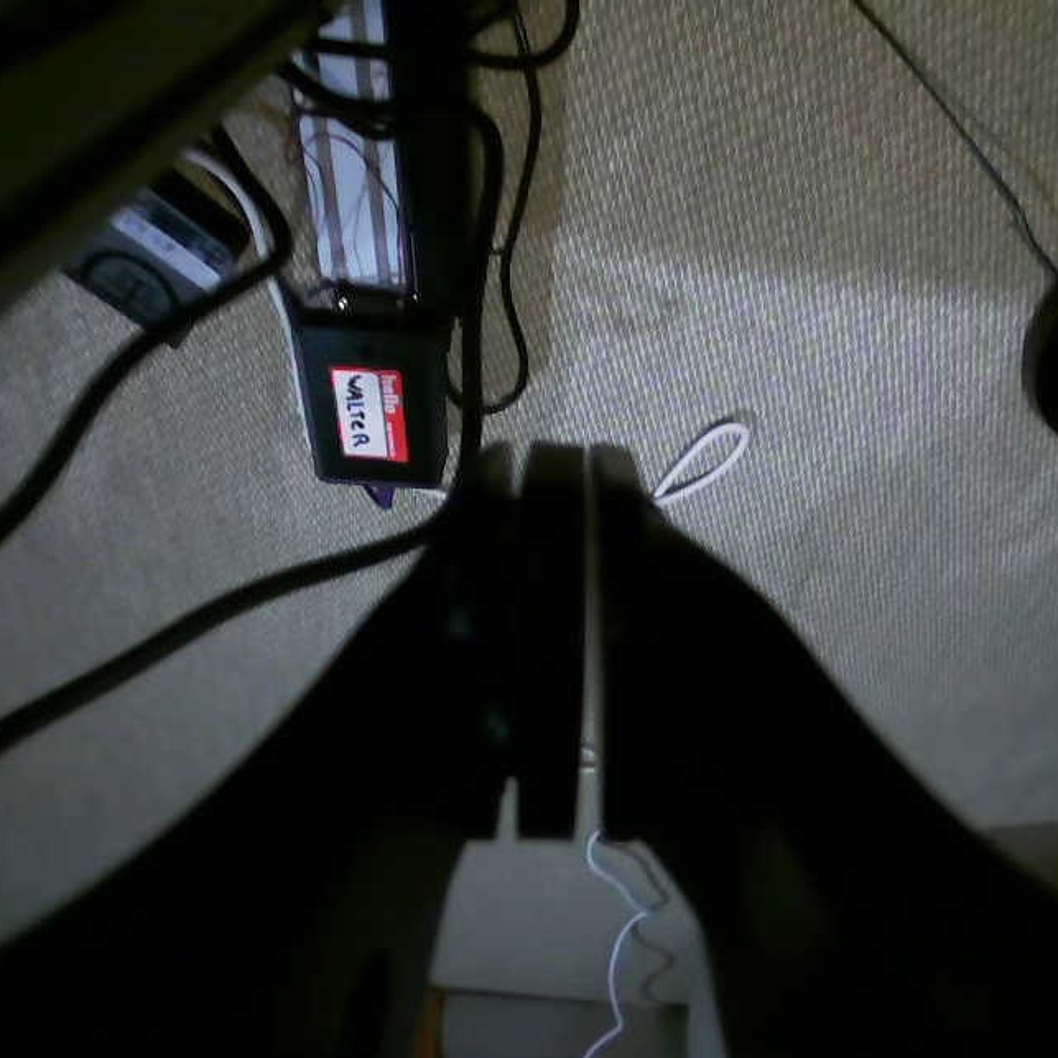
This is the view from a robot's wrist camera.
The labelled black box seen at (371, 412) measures 105 mm across.
